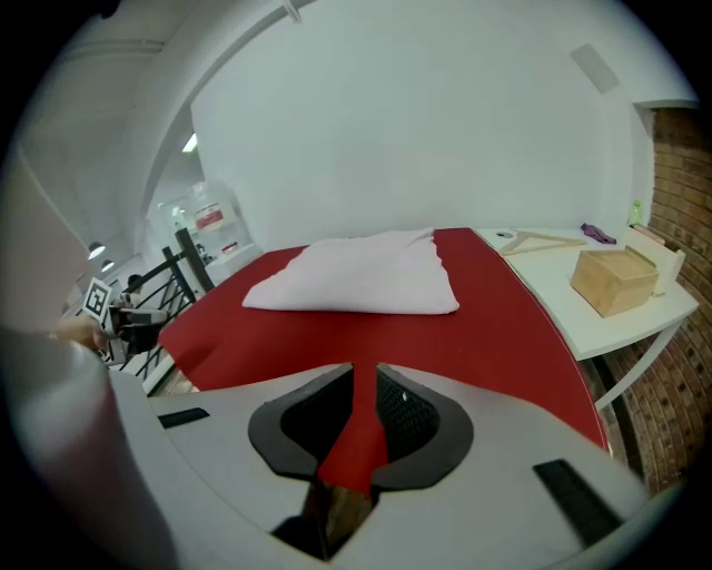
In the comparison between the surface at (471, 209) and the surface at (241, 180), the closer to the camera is the surface at (471, 209).
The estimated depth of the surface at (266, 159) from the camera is 27.3 in.
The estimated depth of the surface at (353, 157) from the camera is 24.0 in.
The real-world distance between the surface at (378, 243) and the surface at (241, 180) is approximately 36.8 in.
